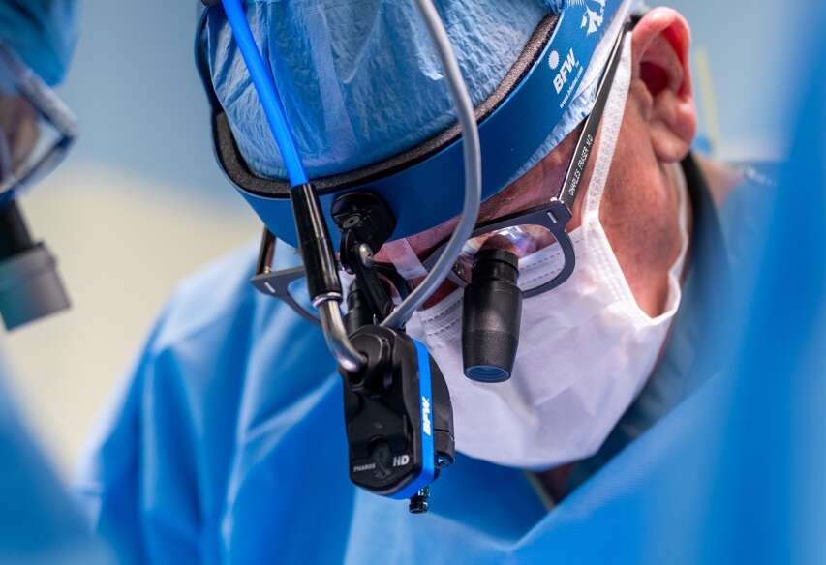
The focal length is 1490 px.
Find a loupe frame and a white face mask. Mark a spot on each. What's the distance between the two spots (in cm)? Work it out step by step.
Loupe frame: at (525, 218), depth ≈ 56.5 cm
White face mask: at (561, 341), depth ≈ 60.9 cm
Offset across the image ≈ 5.2 cm
Depth offset = 60.9 - 56.5 = 4.4 cm
Distance = √(offset across the image² + depth offset²) = √(5.2² + 4.4²) = 6.8 cm
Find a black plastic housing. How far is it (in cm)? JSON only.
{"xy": [392, 413], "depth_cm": 49.1}
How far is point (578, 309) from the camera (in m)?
0.602
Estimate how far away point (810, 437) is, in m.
0.477
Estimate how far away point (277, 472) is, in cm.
73.6
